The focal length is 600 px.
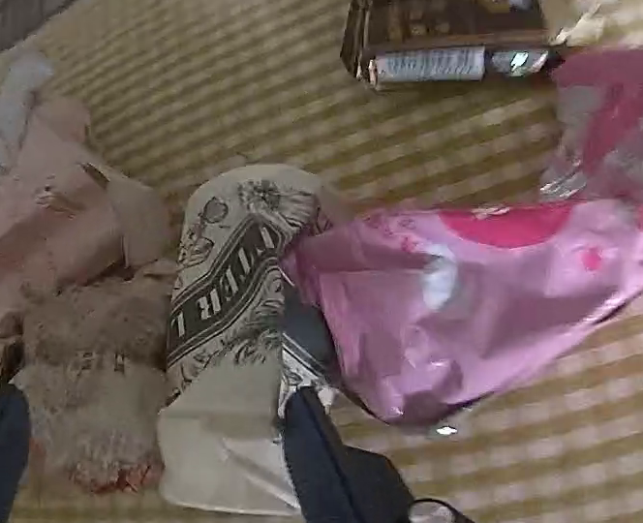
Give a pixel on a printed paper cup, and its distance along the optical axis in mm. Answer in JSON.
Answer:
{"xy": [231, 309], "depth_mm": 150}

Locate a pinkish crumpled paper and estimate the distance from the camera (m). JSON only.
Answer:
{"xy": [91, 377], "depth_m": 0.158}

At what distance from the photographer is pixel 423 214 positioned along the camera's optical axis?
144mm

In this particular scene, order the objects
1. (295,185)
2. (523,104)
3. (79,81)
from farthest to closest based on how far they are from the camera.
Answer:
1. (79,81)
2. (523,104)
3. (295,185)

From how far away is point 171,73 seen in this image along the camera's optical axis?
0.26 meters

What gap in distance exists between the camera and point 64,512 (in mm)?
205

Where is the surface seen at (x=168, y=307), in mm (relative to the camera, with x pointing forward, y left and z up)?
(174, 46, -14)

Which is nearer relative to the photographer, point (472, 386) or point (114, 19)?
point (472, 386)

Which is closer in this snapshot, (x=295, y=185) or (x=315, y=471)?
(x=315, y=471)

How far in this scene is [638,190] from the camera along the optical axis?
136 millimetres

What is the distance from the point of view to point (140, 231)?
200 mm

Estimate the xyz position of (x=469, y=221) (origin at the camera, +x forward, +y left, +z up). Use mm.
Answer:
(140, -36, 9)

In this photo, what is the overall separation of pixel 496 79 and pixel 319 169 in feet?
0.24

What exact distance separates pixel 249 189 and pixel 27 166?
0.313 ft

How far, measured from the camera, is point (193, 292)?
159 millimetres

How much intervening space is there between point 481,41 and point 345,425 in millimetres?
125

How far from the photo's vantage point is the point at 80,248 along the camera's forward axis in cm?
19.8

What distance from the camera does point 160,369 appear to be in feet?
0.52
